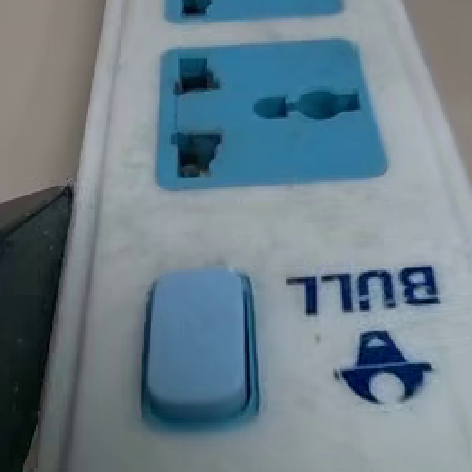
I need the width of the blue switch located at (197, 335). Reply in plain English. Width-wise, the blue switch located at (197, 335) comes in at 1.2 cm.
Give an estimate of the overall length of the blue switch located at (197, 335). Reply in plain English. The estimated length of the blue switch located at (197, 335) is 1.8 cm.
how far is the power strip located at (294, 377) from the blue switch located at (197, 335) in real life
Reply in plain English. A straight line from the blue switch located at (197, 335) to the power strip located at (294, 377) would be 1.2 cm long.
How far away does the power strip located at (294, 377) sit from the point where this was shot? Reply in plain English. Looking through the camera, the power strip located at (294, 377) is about 7.9 cm away.
